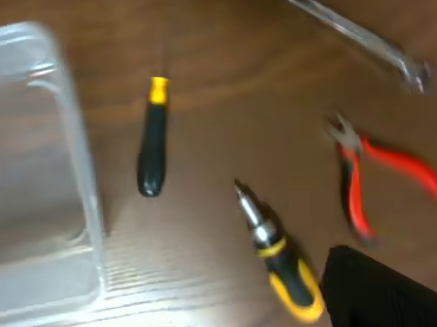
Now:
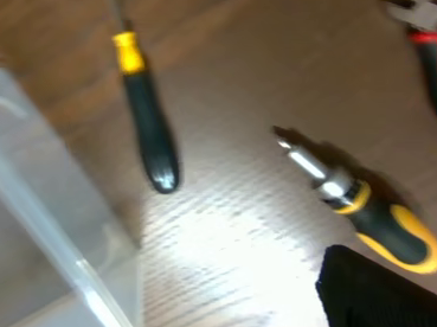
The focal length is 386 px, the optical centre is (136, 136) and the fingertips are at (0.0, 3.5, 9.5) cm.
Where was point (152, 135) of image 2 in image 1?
[153, 152]
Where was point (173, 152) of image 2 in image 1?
[163, 169]
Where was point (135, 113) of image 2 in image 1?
[147, 132]
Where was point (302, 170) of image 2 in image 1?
[245, 213]
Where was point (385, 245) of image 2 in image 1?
[286, 287]
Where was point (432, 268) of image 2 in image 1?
[311, 316]
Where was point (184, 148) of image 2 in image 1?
[168, 169]
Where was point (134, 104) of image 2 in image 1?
[148, 126]
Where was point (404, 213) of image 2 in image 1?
[304, 268]
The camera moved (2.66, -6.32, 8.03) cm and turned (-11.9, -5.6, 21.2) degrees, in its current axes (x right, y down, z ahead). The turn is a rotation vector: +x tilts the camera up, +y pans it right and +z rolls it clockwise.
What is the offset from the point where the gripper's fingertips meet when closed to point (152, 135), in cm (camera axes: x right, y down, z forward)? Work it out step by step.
In image 1: (153, 152)
Lens distortion: small
With the camera's turn undone = (153, 152) rotated by (11.9, 5.6, -21.2) degrees = (181, 58)
Shift in y = 58 - 135 = -77 px
Pixels from centre = 58 - 136 = -78 px
Depth = (focal length * move down - pixels from centre * move ahead) / shift = (386 * (-6.32) - (-78) * 8.03) / (-77) = (-2439.52 - (-626.34)) / (-77) = -1813.18 / (-77) = 23.5 cm
Right of the camera = (x - centre x) * depth / focal length = (152 - 136) * 23.5 / 386 = 1.0 cm
Down from the camera = (y - centre y) * depth / focal length = (135 - 136) * 23.5 / 386 = -0.1 cm
From the fingertips = (right, down, depth) - fingertips = (1.0, -0.1, 23.5) - (0.0, 3.5, 9.5) = (1.0, -3.6, 14.0) cm
Between the fingers? no
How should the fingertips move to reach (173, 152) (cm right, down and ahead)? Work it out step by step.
In image 1: (163, 169)
Lens distortion: small
With the camera's turn undone = (163, 169) rotated by (11.9, 5.6, -21.2) degrees = (196, 71)
Shift in y = 71 - 152 = -81 px
Pixels from centre = 71 - 136 = -65 px
Depth = (focal length * move down - pixels from centre * move ahead) / shift = (386 * (-6.32) - (-65) * 8.03) / (-81) = (-2439.52 - (-521.95)) / (-81) = -1917.57 / (-81) = 23.7 cm
Right of the camera = (x - centre x) * depth / focal length = (173 - 136) * 23.7 / 386 = 2.3 cm
Down from the camera = (y - centre y) * depth / focal length = (152 - 136) * 23.7 / 386 = 1.0 cm
From the fingertips = (right, down, depth) - fingertips = (2.3, 1.0, 23.7) - (0.0, 3.5, 9.5) = (2.3, -2.5, 14.2) cm
Between the fingers? no
